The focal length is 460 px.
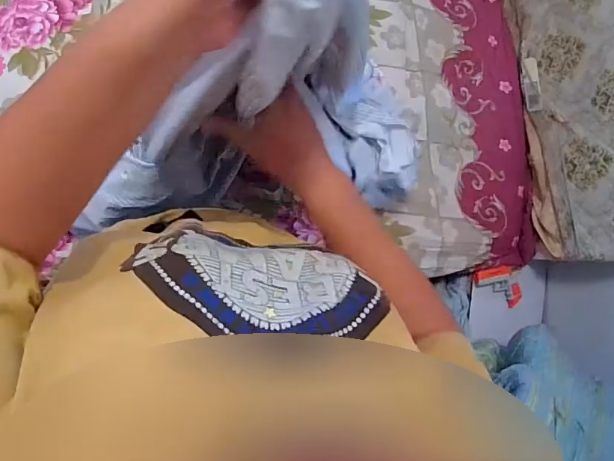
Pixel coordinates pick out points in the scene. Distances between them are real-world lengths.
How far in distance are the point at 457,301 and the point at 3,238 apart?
3.861 ft

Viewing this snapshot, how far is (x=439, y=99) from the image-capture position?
1.19m

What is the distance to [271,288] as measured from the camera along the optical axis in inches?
12.43

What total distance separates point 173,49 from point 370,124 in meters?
0.84

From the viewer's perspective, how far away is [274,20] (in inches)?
10.25

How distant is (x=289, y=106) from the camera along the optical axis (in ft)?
1.51

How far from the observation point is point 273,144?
1.546 feet

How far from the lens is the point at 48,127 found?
0.784 ft

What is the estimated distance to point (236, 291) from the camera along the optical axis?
11.60 inches

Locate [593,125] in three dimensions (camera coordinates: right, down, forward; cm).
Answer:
(76.7, -23.4, 101.5)

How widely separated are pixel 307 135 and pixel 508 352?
86.2 cm

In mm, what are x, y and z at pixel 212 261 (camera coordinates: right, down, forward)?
(-62, 21, 300)

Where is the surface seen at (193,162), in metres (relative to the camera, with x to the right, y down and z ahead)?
(-0.183, -0.109, 0.726)

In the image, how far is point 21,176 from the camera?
250 mm

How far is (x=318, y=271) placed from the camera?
337 millimetres
